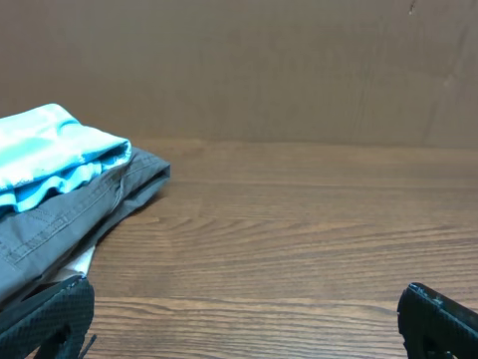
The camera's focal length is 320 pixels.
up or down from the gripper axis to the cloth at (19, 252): Down.
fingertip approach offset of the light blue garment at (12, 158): 22.3 cm.
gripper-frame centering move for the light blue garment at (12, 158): Left 23.4 cm, down 4.7 cm.
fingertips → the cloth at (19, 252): 24.4 cm.
